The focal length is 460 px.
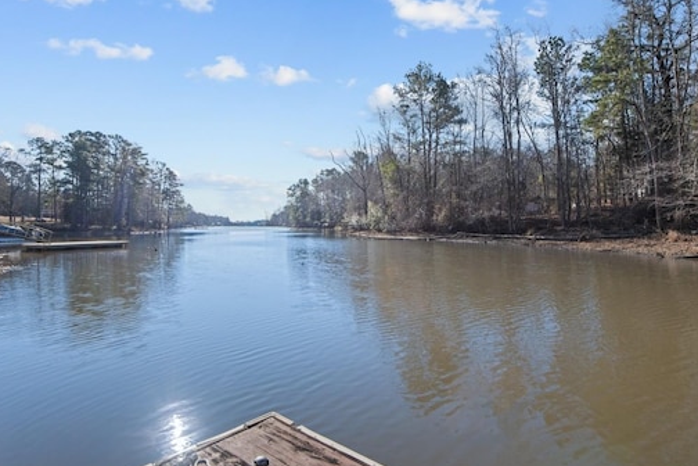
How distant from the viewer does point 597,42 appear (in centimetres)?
2616

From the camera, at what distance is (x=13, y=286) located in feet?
47.1

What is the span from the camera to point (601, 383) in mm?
5501

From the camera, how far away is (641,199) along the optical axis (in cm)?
2739

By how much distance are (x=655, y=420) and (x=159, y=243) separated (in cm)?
4351

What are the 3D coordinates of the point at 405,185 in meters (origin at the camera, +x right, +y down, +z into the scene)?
(5.82, -5.00, 48.25)

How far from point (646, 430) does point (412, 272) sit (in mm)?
12233

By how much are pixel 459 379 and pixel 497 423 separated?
129 centimetres

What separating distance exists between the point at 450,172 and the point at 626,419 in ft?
131

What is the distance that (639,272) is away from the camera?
567 inches

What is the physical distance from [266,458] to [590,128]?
3117 centimetres

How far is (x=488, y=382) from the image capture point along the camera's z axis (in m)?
5.70

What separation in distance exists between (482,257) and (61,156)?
185 feet

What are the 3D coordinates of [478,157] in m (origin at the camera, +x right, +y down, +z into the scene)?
(12.67, -7.42, 45.48)

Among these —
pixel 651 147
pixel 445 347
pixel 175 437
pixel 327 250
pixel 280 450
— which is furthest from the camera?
pixel 327 250

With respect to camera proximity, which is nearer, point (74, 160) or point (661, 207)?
point (661, 207)

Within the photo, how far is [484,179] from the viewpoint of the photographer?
38385 mm

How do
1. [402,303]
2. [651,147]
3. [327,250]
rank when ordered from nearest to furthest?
1. [402,303]
2. [651,147]
3. [327,250]

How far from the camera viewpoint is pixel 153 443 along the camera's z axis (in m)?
4.38

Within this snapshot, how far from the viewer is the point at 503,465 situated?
3.77 metres

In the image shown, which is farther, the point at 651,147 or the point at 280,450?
the point at 651,147

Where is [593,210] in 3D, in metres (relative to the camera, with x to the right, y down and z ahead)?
(17.63, -1.67, 33.62)
